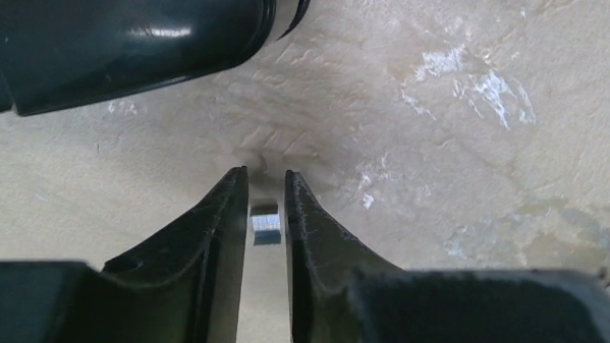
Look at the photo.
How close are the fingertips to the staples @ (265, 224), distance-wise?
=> 2.0 centimetres
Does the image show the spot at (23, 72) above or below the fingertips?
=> above
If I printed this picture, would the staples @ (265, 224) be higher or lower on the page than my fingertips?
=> lower
